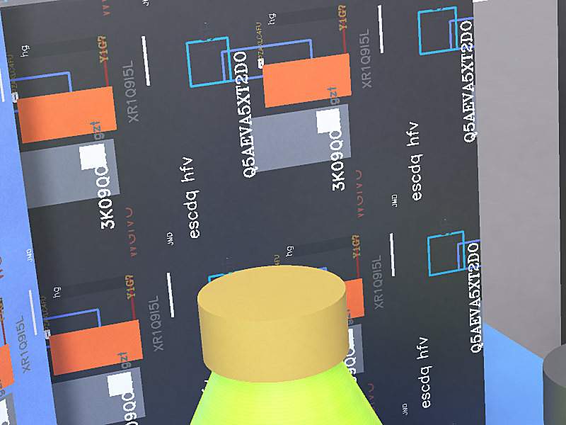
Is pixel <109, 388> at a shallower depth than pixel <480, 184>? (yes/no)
Yes.
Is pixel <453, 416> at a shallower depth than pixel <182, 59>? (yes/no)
No.
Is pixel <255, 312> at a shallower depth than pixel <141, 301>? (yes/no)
Yes.
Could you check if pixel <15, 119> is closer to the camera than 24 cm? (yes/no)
No.
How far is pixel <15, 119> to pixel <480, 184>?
Around 280.1 cm.
